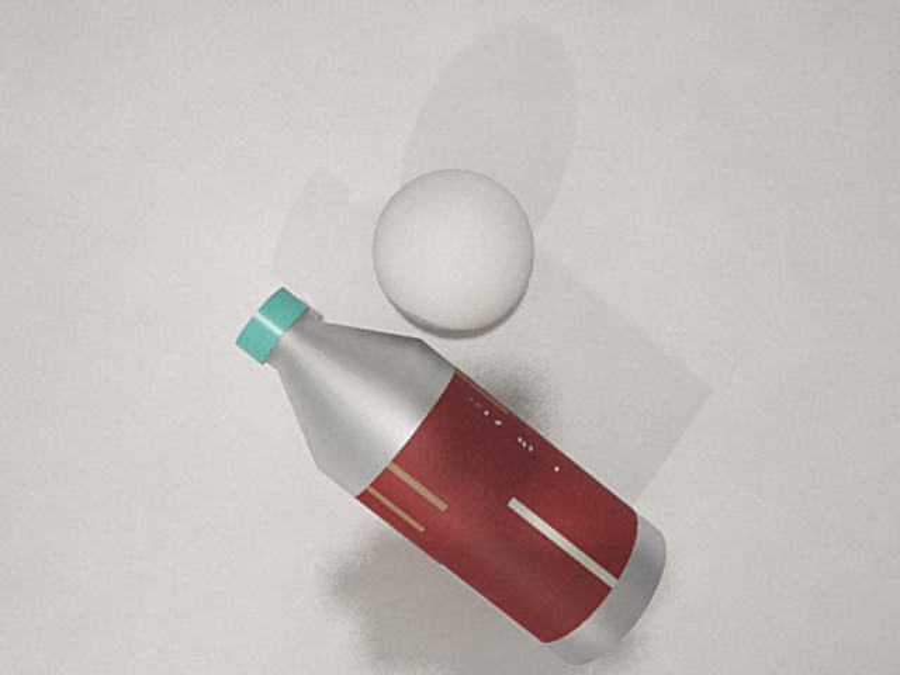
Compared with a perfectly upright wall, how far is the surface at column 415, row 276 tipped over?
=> 51°
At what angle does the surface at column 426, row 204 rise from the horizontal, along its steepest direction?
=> 36°
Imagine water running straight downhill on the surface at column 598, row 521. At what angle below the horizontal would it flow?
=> 38°
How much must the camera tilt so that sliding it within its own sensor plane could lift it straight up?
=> 84°
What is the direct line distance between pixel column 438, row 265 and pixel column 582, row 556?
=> 12.1 centimeters
